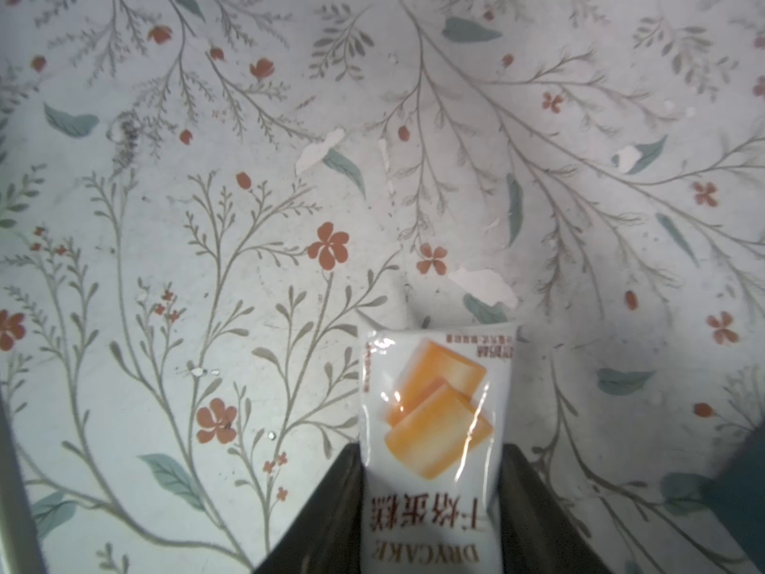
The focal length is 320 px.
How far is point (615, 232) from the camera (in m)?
0.15
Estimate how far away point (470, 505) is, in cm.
8.2
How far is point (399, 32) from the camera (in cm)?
17.7
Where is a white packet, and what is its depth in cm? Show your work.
Position in the image: (435, 383)
Edge pixels: (360, 445), (501, 450)
Size in the image = √((501 − 360)² + (450 − 445)²) = 141 px
Actual size ≈ 3.8 cm
Depth = focal length × actual size / size in the image = 320 × 3.8 / 141 = 8.6 cm
